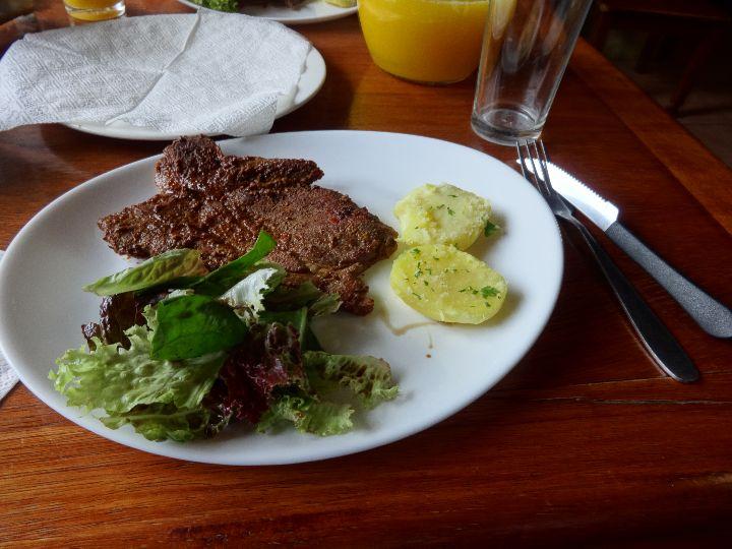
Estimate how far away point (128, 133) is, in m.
0.432
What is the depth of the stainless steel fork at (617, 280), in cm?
32.2
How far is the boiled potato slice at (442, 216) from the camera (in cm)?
34.6
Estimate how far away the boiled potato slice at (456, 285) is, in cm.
30.8
